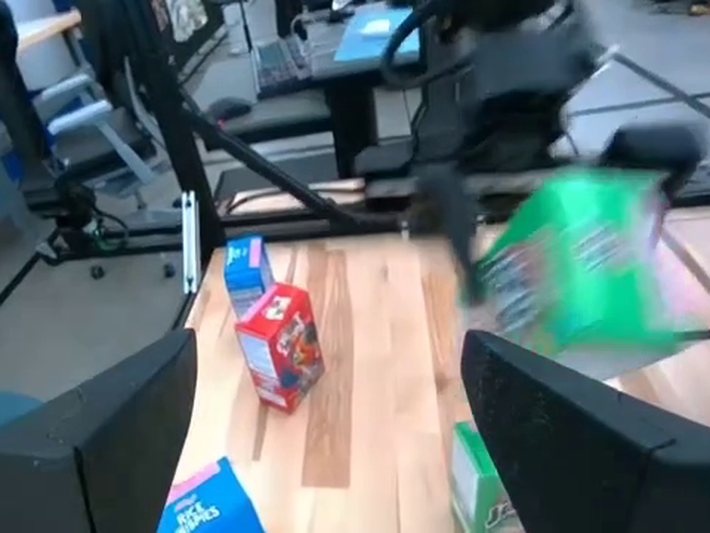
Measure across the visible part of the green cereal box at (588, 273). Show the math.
True span ~ 7.6 cm
Edge pixels: (485, 286), (652, 265)
Span in pixels = sqrt((652 - 485)**2 + (286 - 265)**2) = 168 px
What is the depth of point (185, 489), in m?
0.334
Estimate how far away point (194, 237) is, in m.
0.741
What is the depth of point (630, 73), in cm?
311.9
